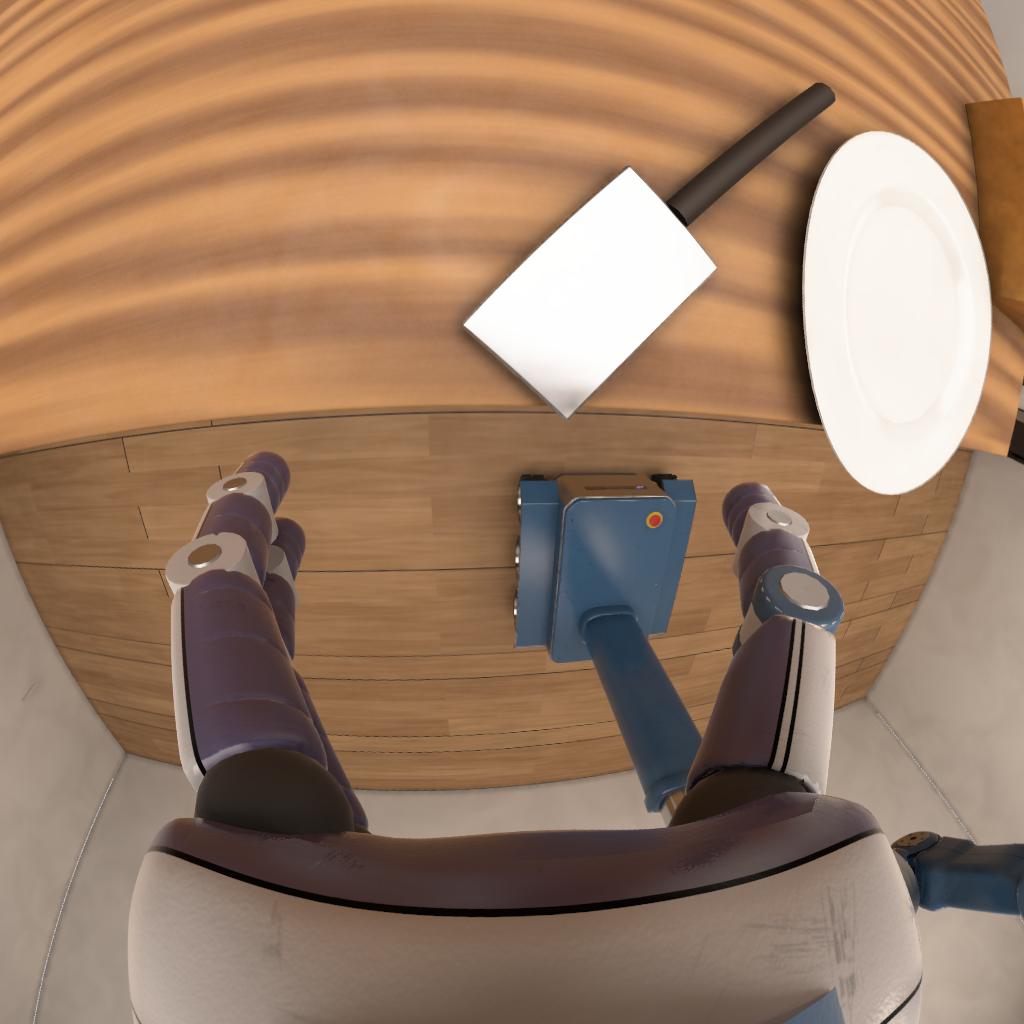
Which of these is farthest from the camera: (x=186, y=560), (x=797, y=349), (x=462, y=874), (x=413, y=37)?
(x=797, y=349)

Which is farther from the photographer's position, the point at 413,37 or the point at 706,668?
the point at 706,668

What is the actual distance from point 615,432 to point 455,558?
2.124 feet

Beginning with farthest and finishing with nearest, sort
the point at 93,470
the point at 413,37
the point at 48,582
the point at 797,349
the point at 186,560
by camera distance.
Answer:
the point at 48,582 > the point at 93,470 > the point at 797,349 > the point at 413,37 > the point at 186,560

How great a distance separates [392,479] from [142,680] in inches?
68.07

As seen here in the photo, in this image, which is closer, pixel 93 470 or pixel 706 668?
pixel 93 470

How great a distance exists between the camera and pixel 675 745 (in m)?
0.79

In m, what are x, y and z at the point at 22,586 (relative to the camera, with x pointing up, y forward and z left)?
(-0.370, 1.201, 2.430)

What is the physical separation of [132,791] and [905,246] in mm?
3393

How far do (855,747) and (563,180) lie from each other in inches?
134.61

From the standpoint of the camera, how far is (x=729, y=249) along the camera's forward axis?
0.18m

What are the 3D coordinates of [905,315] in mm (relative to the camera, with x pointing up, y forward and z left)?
(135, 197, -270)

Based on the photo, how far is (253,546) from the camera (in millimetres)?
80

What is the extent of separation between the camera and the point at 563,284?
17.3cm

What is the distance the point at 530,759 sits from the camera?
1.98 meters

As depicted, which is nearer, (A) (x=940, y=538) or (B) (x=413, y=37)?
(B) (x=413, y=37)

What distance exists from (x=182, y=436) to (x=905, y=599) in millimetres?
3729

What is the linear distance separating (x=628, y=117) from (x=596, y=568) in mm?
1113

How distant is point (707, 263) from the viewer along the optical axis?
0.567 feet

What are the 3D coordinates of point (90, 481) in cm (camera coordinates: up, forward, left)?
(11.3, 111.7, 156.7)

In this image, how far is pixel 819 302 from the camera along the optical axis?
18.0 centimetres

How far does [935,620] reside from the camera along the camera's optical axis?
6.140 ft

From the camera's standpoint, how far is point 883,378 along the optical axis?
0.21 metres
